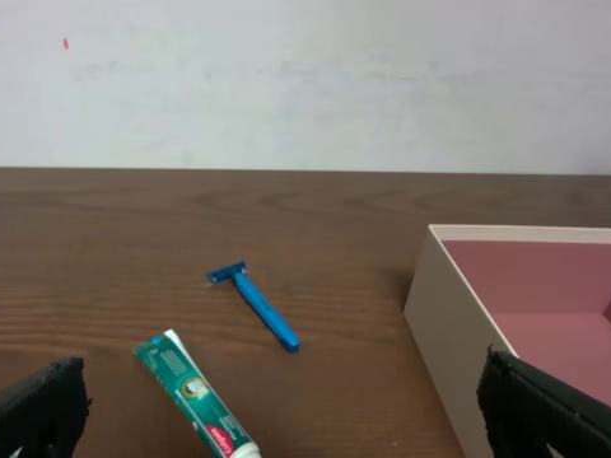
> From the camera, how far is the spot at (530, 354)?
Looks like 34.5 cm.
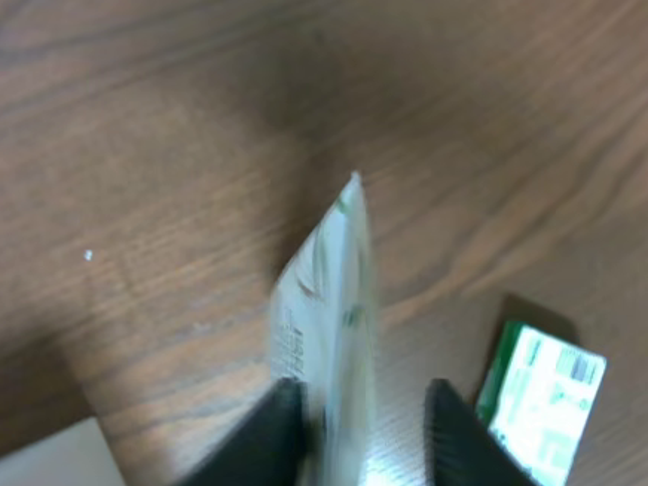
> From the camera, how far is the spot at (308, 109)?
Looks like 28.7 cm.
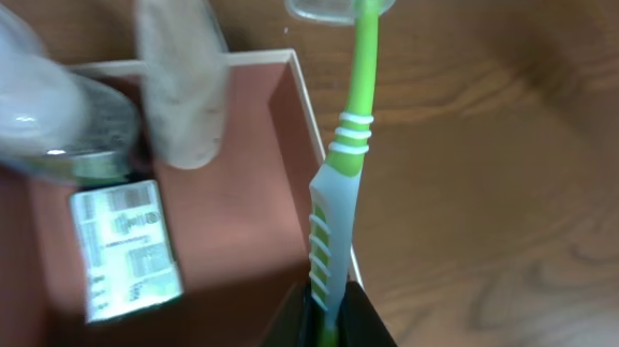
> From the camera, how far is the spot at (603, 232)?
Looks like 42.5 cm.
